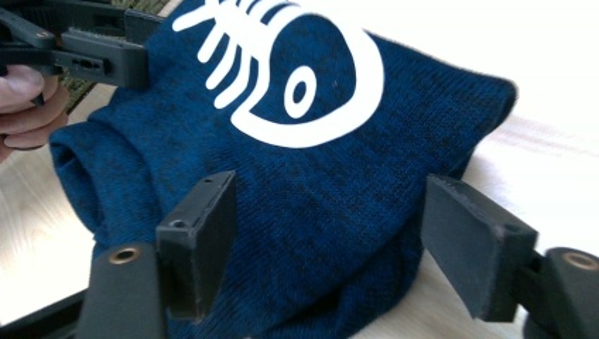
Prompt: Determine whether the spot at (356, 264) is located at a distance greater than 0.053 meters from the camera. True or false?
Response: true

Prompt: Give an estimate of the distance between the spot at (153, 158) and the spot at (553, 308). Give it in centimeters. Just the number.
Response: 15.3

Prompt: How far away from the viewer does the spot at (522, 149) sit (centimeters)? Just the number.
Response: 12.9

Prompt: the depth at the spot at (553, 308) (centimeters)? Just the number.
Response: 5.3

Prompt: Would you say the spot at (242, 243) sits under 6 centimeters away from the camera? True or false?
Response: false

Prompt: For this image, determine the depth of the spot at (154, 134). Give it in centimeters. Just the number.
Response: 16.2

